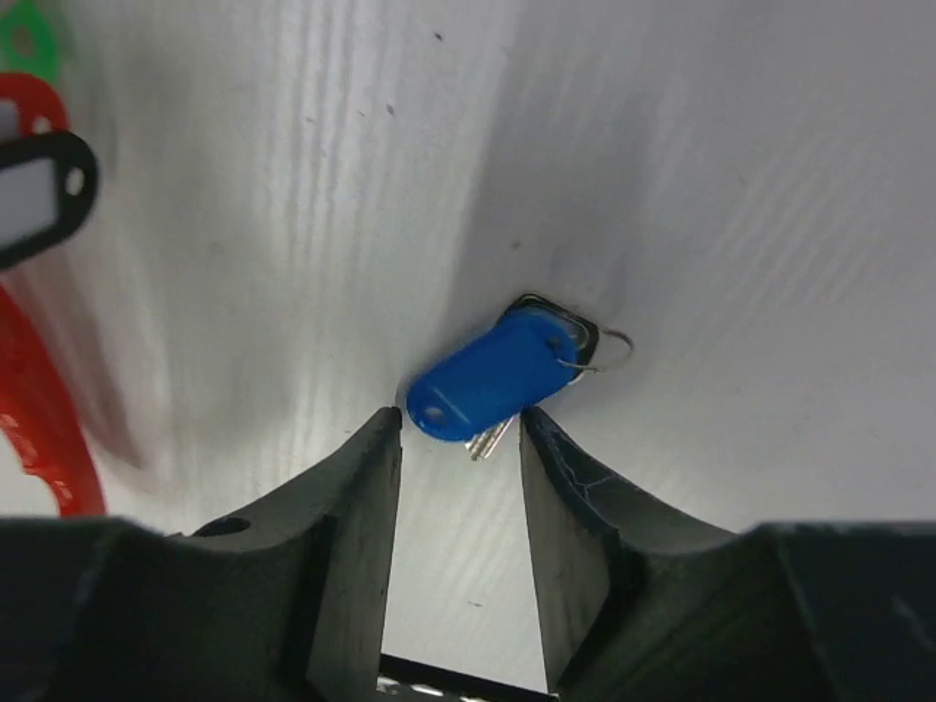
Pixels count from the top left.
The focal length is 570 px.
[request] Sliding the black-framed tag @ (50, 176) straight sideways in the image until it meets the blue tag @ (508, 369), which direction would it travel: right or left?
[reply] Right
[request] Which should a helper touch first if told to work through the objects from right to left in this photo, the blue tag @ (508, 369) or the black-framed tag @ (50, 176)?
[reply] The blue tag
